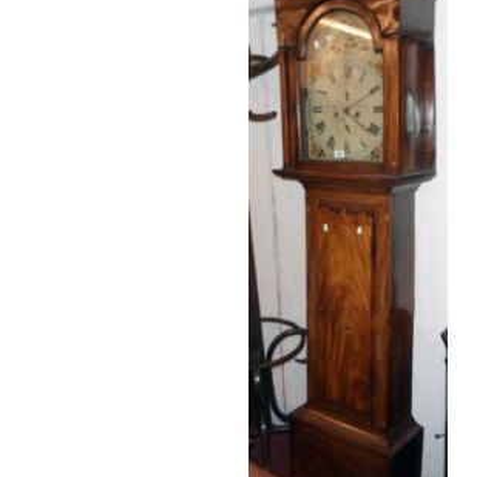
What would the painted arched dial seen at (341, 91) measure tip to tip? I need it in meters. Return JSON.
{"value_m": 0.46}
Range to the painted arched dial seen at (341, 91)? I need it in meters. Return JSON.
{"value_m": 2.31}
